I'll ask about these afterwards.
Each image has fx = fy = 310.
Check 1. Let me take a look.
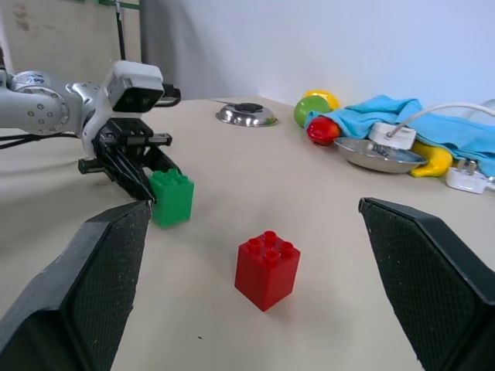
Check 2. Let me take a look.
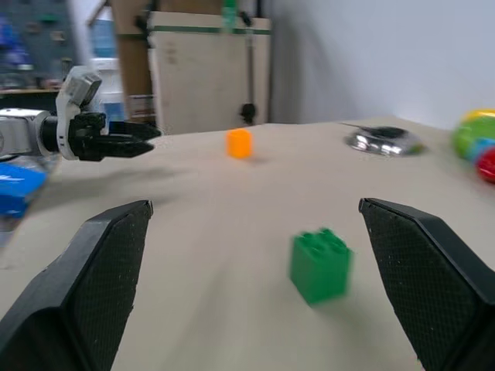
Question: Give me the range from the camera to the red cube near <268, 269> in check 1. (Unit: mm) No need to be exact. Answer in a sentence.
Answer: That's 205 millimetres.

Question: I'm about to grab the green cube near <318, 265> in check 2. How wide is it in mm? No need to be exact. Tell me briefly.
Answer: 47 millimetres or so.

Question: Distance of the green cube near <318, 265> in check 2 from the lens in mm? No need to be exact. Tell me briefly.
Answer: 213 millimetres.

